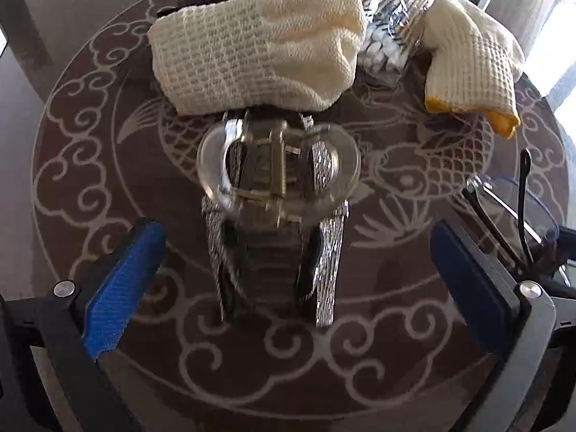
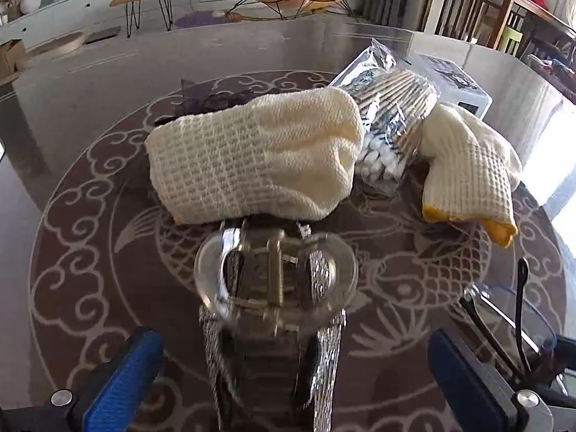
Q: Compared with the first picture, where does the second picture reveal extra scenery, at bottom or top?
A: top
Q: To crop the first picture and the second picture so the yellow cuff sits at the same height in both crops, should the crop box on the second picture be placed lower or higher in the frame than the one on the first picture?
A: lower
